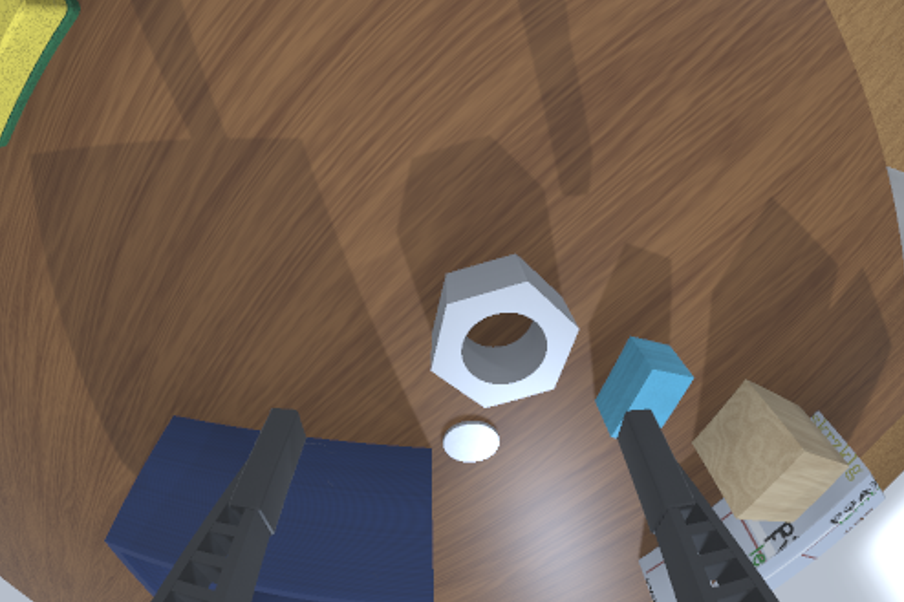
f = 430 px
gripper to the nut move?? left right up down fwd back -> right: 0.6 in, up: 0.2 in, forward: 1.0 in
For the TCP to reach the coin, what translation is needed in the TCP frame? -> right: 0.1 in, down: 1.5 in, forward: 1.3 in
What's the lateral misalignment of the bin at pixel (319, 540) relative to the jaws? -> left: 1.9 in
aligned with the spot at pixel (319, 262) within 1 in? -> nope
